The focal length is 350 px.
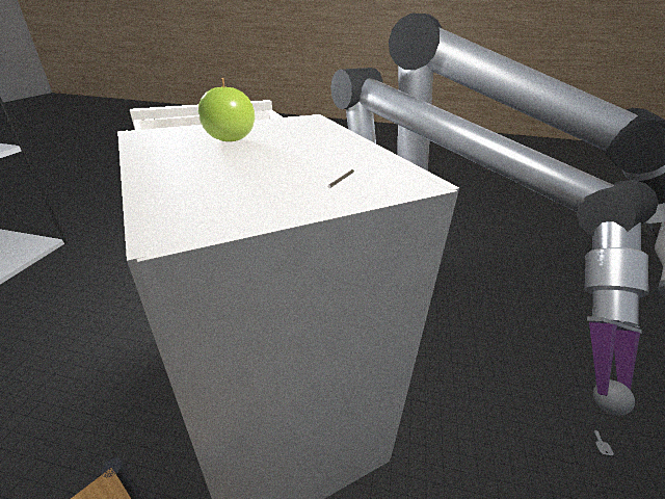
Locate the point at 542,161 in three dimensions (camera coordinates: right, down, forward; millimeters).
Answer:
(325, -136, 545)

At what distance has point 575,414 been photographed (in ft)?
2.400

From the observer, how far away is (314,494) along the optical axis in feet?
1.837

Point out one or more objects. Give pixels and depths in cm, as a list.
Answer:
- ball (615, 398): 44.6 cm

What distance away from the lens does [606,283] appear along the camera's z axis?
47.7cm

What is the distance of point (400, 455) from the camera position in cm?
65.0

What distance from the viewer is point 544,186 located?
1.794ft

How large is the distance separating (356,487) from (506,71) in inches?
31.61

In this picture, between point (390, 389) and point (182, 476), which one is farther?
point (182, 476)

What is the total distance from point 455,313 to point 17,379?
3.408 feet

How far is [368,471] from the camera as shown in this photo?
0.618 m

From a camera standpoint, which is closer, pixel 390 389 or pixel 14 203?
pixel 390 389

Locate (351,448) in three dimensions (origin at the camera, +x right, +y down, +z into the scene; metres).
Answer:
(0.029, 0.303, 0.537)

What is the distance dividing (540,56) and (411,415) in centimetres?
247.1

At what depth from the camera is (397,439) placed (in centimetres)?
67.5

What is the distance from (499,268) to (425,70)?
2.297 ft

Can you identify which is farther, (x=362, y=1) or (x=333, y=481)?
(x=362, y=1)

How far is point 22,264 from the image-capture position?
105.9 centimetres
